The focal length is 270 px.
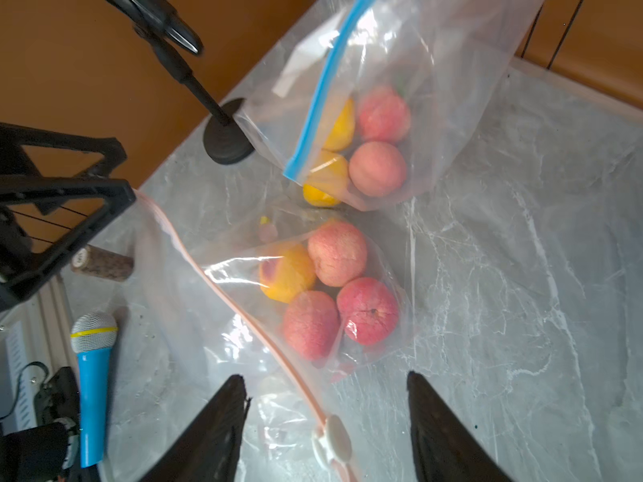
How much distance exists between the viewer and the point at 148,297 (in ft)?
1.369

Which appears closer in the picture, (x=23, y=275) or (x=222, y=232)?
(x=23, y=275)

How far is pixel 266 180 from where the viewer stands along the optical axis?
0.406m

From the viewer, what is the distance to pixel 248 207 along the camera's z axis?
40.2cm

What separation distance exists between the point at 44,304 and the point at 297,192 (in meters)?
0.505

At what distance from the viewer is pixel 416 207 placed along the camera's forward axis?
32.1 cm

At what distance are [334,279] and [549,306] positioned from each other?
205 mm

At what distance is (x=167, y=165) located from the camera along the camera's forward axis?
1.607ft

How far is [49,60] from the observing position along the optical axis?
1.172 feet

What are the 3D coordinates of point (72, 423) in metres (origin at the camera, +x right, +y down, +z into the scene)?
(-0.342, 0.235, 0.382)

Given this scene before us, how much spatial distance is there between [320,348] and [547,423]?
0.671ft

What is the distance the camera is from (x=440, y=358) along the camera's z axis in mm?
271

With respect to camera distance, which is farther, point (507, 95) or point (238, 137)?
point (238, 137)

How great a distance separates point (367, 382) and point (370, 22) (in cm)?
29.6

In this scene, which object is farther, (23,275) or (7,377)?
(7,377)

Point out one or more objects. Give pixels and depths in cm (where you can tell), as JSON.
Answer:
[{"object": "zipper", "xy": [198, 271]}, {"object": "peaches", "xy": [338, 252], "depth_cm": 28.3}]

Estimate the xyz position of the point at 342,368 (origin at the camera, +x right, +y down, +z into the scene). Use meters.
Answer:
(0.023, 0.129, 0.299)

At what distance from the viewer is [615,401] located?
0.729 feet
